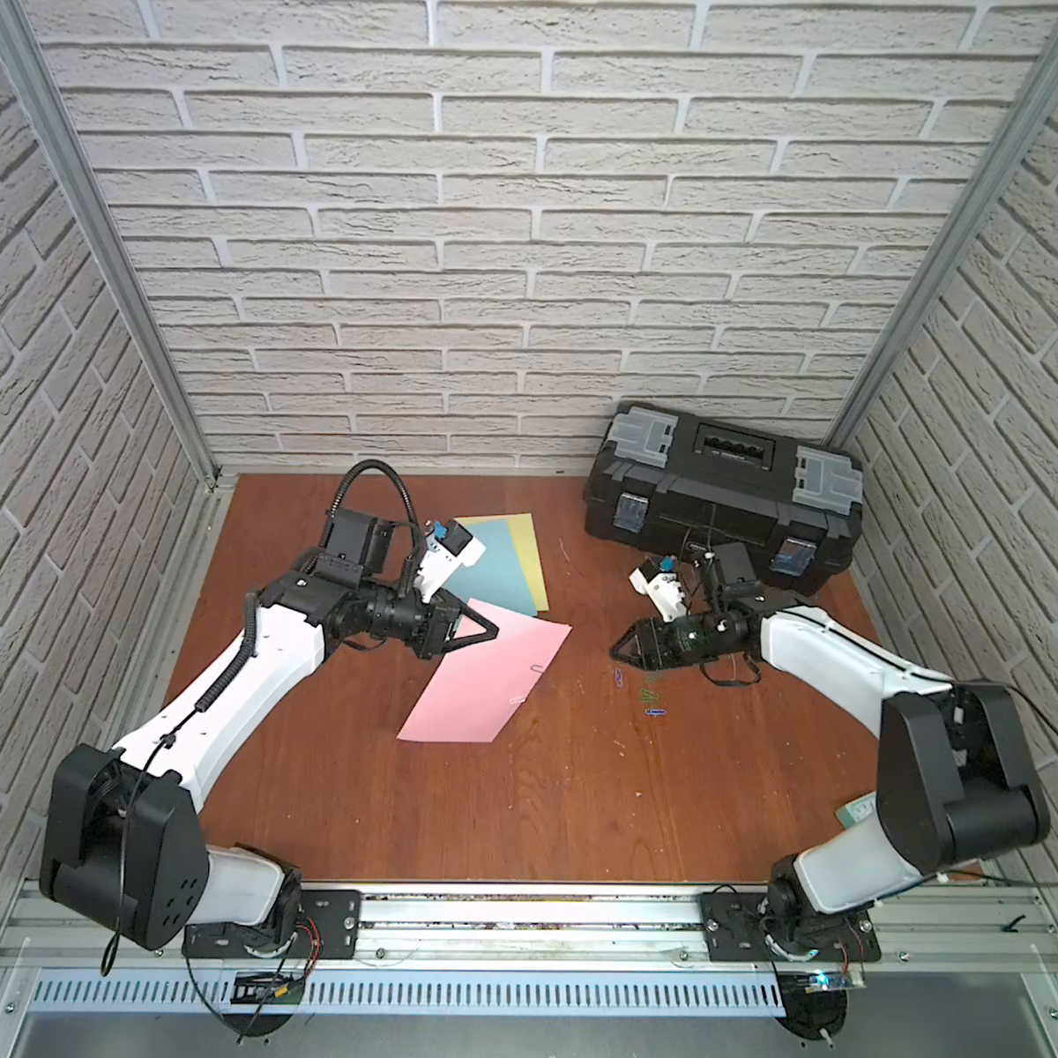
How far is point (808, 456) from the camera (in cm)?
101.4
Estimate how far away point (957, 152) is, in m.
0.831
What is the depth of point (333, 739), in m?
0.902
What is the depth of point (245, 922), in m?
0.618
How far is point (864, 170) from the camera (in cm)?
84.7
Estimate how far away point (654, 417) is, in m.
1.067
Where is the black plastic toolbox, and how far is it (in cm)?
(800, 502), 95.2 cm
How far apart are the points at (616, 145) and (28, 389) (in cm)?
79.1
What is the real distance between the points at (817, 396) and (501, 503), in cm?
59.5
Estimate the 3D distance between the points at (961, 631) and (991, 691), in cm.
50.7
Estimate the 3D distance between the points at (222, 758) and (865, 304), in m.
1.093
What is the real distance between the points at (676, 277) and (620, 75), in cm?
29.0
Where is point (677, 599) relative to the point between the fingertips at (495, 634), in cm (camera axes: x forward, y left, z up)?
9.4, -24.1, 3.2
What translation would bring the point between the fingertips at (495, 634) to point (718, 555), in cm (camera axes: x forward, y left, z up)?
0.2, -26.0, 9.2
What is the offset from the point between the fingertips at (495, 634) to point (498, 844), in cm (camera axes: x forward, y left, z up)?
7.2, -0.5, -28.0
